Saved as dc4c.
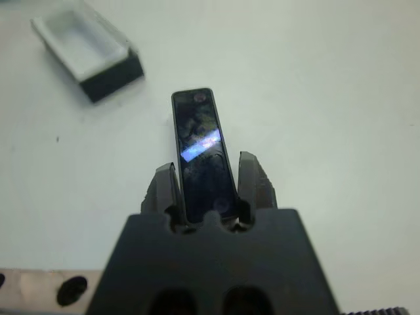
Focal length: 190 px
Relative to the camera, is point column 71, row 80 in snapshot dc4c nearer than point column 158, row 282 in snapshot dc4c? nope
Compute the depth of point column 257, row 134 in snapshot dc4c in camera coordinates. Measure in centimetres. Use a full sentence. The distance from the camera to point column 257, row 134 in snapshot dc4c is 13.5 centimeters.
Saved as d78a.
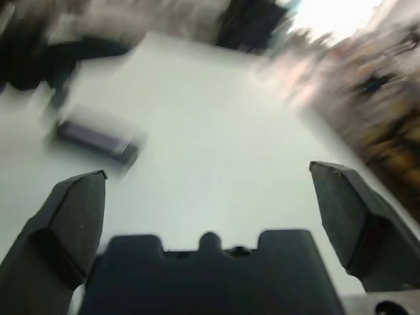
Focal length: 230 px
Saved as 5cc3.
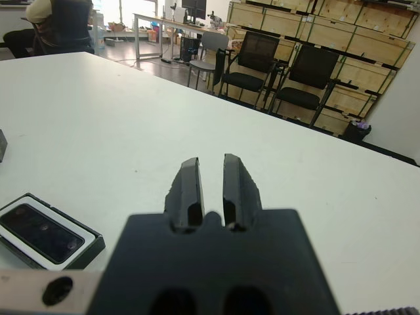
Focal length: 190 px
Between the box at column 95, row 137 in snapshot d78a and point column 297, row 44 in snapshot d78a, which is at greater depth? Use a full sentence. Measured from the camera, the farther of the box at column 95, row 137 in snapshot d78a and point column 297, row 44 in snapshot d78a is point column 297, row 44 in snapshot d78a.
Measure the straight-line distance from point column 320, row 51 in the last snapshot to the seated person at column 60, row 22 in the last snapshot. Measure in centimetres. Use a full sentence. The segment joining point column 320, row 51 in the last snapshot and the seated person at column 60, row 22 in the last snapshot has a length of 238.5 centimeters.
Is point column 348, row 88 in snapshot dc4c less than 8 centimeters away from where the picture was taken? nope
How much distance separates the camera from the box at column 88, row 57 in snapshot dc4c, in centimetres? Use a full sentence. The box at column 88, row 57 in snapshot dc4c lies at roughly 16.6 centimeters from the camera.
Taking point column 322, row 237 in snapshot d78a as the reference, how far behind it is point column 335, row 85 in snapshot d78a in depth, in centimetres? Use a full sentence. The depth gap between point column 322, row 237 in snapshot d78a and the farther point column 335, row 85 in snapshot d78a is 305.1 centimeters.
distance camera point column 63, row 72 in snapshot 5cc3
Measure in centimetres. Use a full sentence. The distance between the lens and point column 63, row 72 in snapshot 5cc3 is 58.9 centimeters.
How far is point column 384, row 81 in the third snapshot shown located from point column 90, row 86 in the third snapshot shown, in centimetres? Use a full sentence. From point column 384, row 81 in the third snapshot shown to point column 90, row 86 in the third snapshot shown it is 268.4 centimeters.
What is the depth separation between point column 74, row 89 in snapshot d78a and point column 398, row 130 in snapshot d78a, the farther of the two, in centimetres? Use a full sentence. From the camera, point column 398, row 130 in snapshot d78a is more distant than point column 74, row 89 in snapshot d78a by 167.5 centimeters.
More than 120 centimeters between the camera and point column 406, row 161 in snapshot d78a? yep
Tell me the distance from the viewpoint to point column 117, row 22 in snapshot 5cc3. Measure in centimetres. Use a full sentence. The distance between the lens and point column 117, row 22 in snapshot 5cc3 is 331.2 centimeters.
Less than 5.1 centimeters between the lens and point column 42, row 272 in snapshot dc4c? nope
